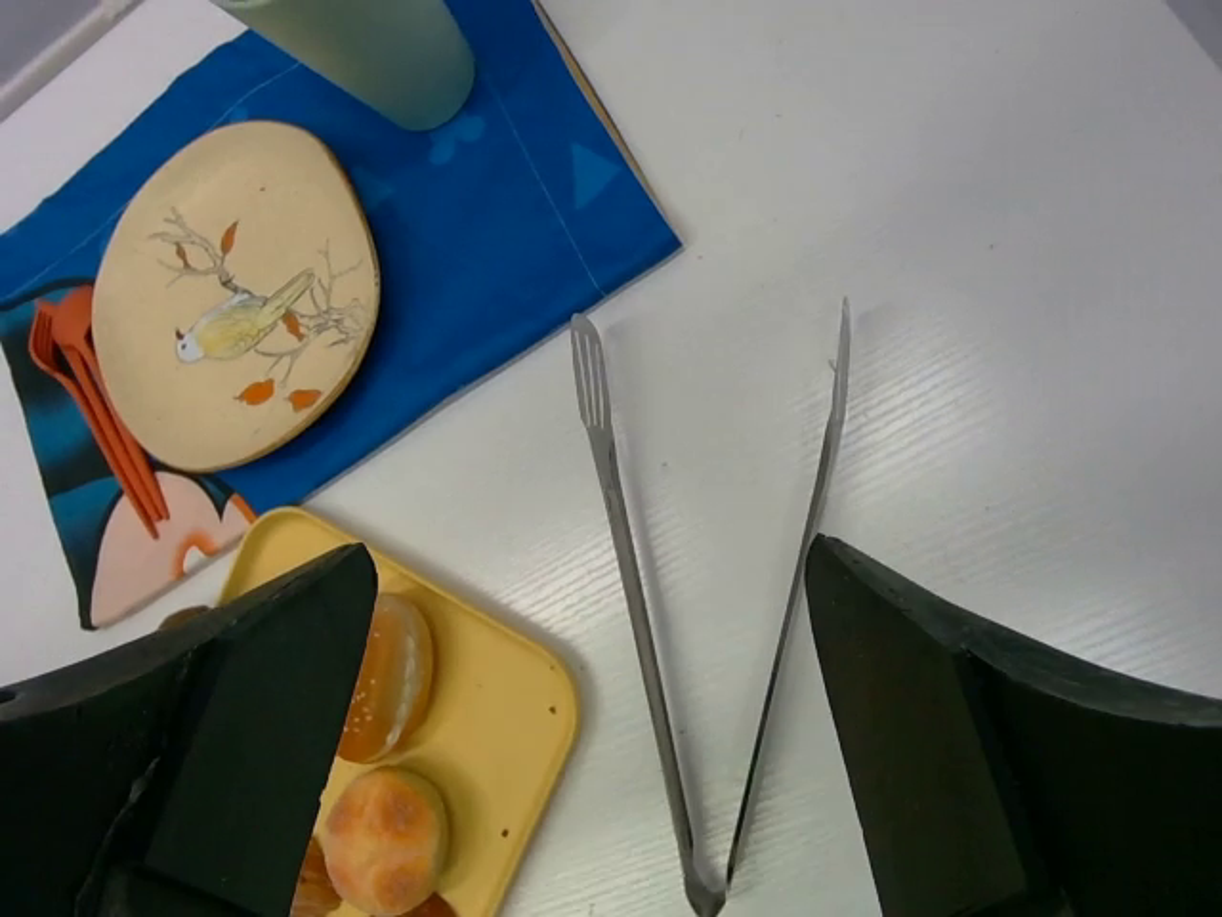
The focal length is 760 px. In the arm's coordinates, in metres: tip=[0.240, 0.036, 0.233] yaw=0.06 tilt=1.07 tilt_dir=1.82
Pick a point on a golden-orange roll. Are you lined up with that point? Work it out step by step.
Golden-orange roll: pixel (384, 835)
Where the gripper would land, going straight down: (755, 577)
Error right in the image ≈ -0.167 m
Error up in the image ≈ -0.115 m
Image right, in the arm's axes = (cos(yaw), sin(yaw)) = (cos(0.06), sin(0.06)) = (0.998, 0.060)
Image up, in the arm's axes = (-sin(yaw), cos(yaw)) = (-0.060, 0.998)
Move = error right × image right + error up × image up = -0.167 × (0.998, 0.060) + (-0.115) × (-0.060, 0.998) = (-0.160, -0.125) m
Target = tip + move = (0.240, 0.036) + (-0.160, -0.125) = (0.080, -0.089) m
Distance to move = √((-0.160)² + (-0.125)²) = 0.203 m
Lined up (within 0.02 m)? 0.203 ≥ 0.02, so no
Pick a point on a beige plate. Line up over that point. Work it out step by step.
Beige plate: pixel (235, 295)
Where the gripper would land, going straight down: (755, 577)
Error right in the image ≈ -0.294 m
Error up in the image ≈ 0.167 m
Image right, in the arm's axes = (cos(yaw), sin(yaw)) = (cos(0.06), sin(0.06)) = (0.998, 0.060)
Image up, in the arm's axes = (-sin(yaw), cos(yaw)) = (-0.060, 0.998)
Move = error right × image right + error up × image up = -0.294 × (0.998, 0.060) + 0.167 × (-0.060, 0.998) = (-0.303, 0.149) m
Target = tip + move = (0.240, 0.036) + (-0.303, 0.149) = (-0.063, 0.185) m
Distance to move = √((-0.303)² + 0.149²) = 0.338 m
Lined up before the move (within 0.02 m)? 0.338 ≥ 0.02, so no
